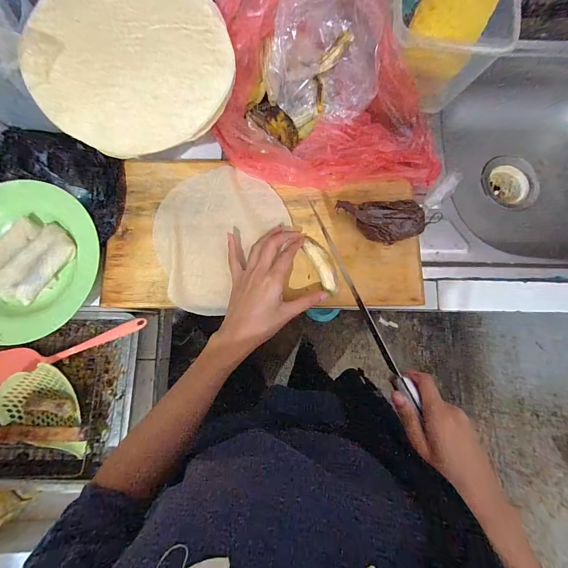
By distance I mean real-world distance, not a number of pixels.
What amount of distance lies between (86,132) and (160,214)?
0.403 ft

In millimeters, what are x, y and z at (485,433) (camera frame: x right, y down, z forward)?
(687, 503, 1131)

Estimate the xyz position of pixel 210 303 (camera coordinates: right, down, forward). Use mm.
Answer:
(-91, 21, 386)

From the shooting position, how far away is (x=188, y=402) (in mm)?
325

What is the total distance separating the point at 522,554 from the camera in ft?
0.903

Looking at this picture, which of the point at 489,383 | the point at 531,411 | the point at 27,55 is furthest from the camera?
the point at 489,383

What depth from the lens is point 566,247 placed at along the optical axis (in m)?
0.594

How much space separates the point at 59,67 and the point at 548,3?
696 millimetres

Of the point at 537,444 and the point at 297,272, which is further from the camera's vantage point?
the point at 537,444

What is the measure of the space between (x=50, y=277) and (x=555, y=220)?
856 mm

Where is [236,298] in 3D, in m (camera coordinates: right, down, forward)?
(-0.055, 0.014, 0.357)

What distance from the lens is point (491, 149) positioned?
671 millimetres

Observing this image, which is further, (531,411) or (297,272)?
(531,411)

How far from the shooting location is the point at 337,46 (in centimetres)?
35.6

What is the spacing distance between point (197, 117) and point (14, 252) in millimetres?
294

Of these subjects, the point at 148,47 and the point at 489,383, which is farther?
the point at 489,383

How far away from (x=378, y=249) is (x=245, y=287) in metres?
0.179

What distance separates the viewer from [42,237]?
38.1 cm

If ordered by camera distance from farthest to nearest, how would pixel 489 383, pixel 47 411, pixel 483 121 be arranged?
pixel 489 383, pixel 483 121, pixel 47 411

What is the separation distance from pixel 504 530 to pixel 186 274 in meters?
0.383

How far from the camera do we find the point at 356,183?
0.407 m

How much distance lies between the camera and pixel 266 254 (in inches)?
14.02

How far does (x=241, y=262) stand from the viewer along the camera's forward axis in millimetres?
380
